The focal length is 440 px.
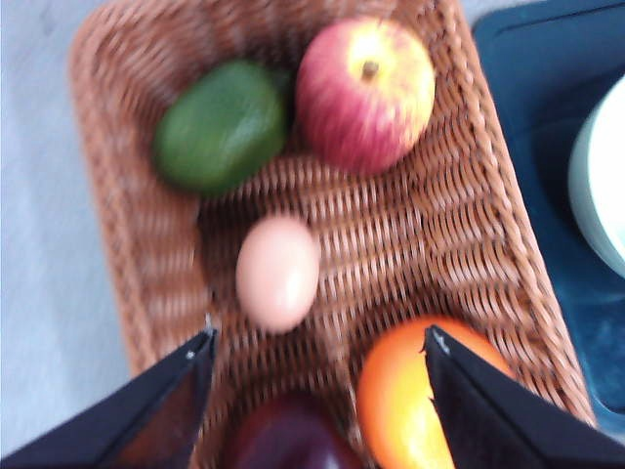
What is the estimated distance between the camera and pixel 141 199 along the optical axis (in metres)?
0.220

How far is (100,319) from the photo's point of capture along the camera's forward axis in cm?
26.1

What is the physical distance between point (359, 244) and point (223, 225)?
0.081 metres

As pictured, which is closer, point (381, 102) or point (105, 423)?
point (105, 423)

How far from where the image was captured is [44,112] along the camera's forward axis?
274mm

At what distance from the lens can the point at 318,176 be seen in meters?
0.267

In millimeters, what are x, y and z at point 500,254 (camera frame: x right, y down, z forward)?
(87, 10, 222)

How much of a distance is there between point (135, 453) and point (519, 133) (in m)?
0.278

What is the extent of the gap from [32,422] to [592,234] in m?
0.331

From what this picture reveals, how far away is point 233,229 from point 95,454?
0.634ft

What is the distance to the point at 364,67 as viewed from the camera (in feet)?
0.669

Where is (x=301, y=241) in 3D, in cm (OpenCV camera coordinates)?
(-1.2, 0.4, 22.7)

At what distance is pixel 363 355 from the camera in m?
0.256

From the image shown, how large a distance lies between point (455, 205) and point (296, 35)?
129 millimetres

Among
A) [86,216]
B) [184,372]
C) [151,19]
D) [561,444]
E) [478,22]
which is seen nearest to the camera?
[561,444]

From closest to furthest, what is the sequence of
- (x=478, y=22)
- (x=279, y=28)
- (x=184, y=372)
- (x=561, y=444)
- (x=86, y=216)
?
(x=561, y=444) → (x=184, y=372) → (x=279, y=28) → (x=86, y=216) → (x=478, y=22)

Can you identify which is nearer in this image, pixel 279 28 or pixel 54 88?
pixel 279 28

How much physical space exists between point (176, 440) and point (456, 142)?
19.4 cm

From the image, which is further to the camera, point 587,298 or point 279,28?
point 587,298

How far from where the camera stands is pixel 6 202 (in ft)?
0.875

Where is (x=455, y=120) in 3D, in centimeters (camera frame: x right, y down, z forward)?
(6.8, -5.9, 23.3)

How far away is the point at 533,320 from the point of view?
0.216 m

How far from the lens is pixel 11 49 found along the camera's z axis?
0.278m
